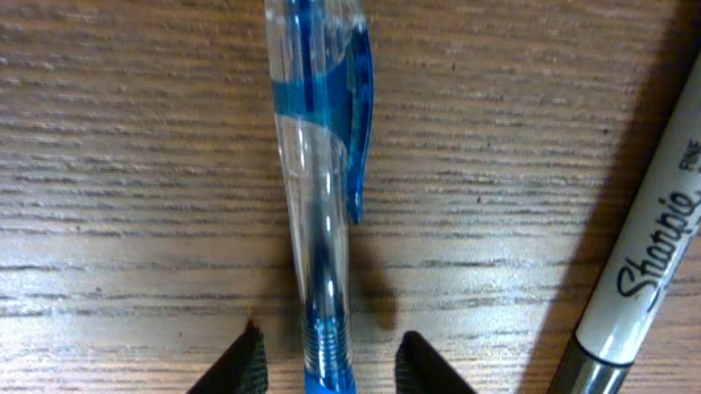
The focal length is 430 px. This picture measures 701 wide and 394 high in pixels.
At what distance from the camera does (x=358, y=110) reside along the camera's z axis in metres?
0.073

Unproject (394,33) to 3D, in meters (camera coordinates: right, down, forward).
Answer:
(0.007, -0.027, 0.071)

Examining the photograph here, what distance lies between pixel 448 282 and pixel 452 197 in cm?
2.1

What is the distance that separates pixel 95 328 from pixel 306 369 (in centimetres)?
4.5

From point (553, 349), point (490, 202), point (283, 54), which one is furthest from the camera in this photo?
point (553, 349)

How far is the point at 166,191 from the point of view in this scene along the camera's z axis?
7.7 centimetres

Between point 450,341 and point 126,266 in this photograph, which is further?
point 450,341

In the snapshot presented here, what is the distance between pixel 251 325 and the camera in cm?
9.3

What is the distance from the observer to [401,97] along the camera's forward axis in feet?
0.248

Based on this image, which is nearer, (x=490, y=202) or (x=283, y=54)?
(x=283, y=54)

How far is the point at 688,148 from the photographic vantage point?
79 millimetres

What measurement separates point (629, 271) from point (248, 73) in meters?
0.085

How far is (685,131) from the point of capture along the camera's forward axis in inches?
3.10

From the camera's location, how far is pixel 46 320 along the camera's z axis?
8.5 cm

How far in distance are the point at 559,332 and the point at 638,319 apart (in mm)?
19

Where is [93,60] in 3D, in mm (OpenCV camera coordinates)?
(-40, -21, 66)

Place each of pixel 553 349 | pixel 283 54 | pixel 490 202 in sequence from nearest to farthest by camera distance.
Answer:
pixel 283 54 → pixel 490 202 → pixel 553 349

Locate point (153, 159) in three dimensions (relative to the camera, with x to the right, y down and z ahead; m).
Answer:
(-0.034, -0.007, 0.074)

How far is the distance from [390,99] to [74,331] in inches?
3.13

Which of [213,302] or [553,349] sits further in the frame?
[553,349]

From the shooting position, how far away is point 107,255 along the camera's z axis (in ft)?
0.265

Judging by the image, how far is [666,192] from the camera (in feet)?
0.271

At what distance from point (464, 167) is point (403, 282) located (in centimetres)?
2.8
